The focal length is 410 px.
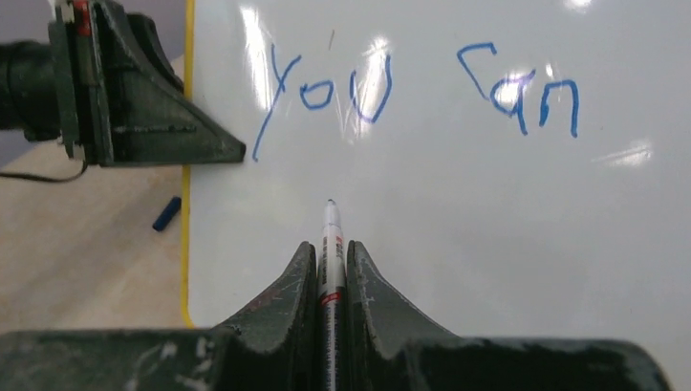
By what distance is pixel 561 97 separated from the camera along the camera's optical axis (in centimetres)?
21.0

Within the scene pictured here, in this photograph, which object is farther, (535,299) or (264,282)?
(264,282)

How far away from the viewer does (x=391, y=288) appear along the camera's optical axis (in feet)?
0.320

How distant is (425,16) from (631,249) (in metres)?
0.165

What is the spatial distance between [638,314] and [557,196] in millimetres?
77

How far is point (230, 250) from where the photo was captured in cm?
29.2

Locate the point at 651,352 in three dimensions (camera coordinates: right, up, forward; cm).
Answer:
(16.6, -8.5, 22.1)

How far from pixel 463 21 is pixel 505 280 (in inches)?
5.76

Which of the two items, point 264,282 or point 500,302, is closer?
point 500,302

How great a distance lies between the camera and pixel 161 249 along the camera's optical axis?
0.410m

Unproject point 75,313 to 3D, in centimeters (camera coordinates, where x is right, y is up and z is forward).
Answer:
(-24.2, -10.6, 36.9)

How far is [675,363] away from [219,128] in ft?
0.963

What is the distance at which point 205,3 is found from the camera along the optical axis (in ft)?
0.862

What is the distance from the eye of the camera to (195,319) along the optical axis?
1.050 feet

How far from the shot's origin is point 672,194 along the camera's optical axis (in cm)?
20.3

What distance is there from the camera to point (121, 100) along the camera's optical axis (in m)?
0.249

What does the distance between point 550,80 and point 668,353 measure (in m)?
0.159

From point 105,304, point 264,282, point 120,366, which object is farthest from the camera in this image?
point 105,304

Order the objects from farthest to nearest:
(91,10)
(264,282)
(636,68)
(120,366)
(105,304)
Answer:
(105,304) > (264,282) > (91,10) > (636,68) > (120,366)

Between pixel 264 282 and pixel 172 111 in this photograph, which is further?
pixel 264 282

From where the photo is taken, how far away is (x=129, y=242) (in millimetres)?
421

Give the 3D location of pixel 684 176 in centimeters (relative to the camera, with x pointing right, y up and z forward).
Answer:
(16.6, 0.9, 19.9)

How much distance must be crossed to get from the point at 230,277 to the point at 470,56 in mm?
214
